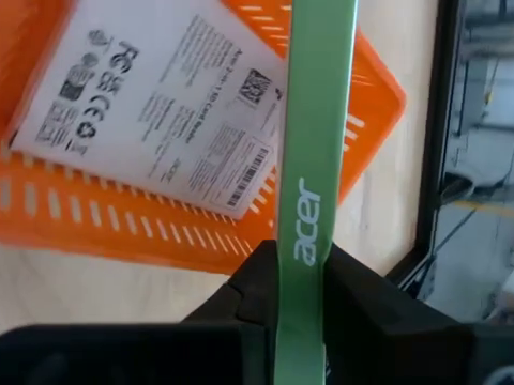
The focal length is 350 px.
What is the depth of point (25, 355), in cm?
3.6
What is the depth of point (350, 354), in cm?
7.1
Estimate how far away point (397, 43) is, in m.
0.304
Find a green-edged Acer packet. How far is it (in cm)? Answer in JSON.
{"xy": [323, 17], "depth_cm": 7.2}
